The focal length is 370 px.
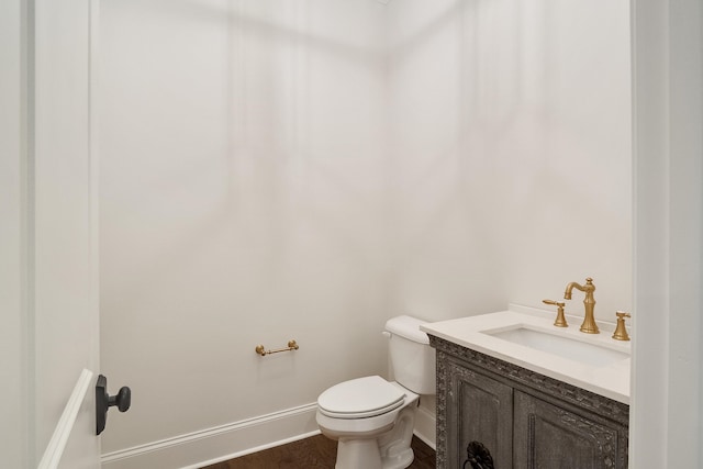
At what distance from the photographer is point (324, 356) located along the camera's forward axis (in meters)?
2.37

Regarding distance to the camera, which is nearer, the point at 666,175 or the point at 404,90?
the point at 666,175

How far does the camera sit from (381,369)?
2568 millimetres

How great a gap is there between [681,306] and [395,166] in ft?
7.33

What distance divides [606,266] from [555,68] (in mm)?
824

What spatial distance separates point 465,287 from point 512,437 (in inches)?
35.8

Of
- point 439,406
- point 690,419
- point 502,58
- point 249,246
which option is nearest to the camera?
point 690,419

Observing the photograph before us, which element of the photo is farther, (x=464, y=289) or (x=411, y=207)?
(x=411, y=207)

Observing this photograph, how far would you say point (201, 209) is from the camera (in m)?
2.03

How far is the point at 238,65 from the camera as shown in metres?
2.12

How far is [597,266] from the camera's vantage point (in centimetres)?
139

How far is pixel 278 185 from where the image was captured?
2.23 m

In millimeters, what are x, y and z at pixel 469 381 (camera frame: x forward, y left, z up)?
(1275, -410, -511)

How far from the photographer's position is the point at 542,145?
1.58 metres

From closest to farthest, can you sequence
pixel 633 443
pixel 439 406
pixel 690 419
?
pixel 690 419
pixel 633 443
pixel 439 406

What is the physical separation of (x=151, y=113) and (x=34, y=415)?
6.28 feet

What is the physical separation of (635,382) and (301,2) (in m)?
2.56

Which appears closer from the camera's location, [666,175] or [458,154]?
[666,175]

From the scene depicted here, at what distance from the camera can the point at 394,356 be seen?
2102 mm

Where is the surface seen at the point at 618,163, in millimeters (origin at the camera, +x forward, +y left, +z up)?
(1317, -959, 256)

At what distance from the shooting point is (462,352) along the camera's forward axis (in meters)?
1.29

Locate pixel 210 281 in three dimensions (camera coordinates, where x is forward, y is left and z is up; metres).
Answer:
(2.05, 0.79, -0.26)

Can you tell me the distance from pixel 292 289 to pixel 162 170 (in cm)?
99
